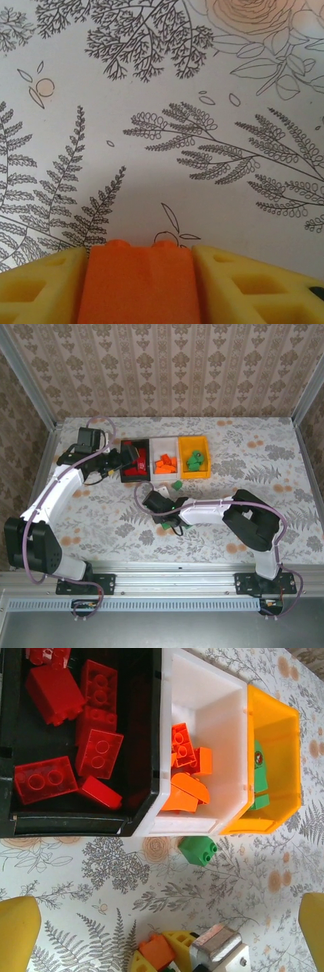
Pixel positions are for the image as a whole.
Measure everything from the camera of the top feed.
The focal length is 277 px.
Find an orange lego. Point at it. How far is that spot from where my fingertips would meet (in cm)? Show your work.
Where the fingertips would meet: pixel (139, 259), depth ≈ 9.3 cm
Orange lego: pixel (142, 291), depth ≈ 7.6 cm
Forward = object depth − fingertip depth = 7.6 − 9.3 = -1.7 cm
Right of the fingertips ≈ 0.0 cm
Down from the fingertips ≈ 0.2 cm
Total distance = √(forward² + right² + down²) = √((-1.7)² + 0.0² + 0.2²) = 1.7 cm
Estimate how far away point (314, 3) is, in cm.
10.7
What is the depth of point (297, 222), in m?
0.097
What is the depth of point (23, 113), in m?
0.105
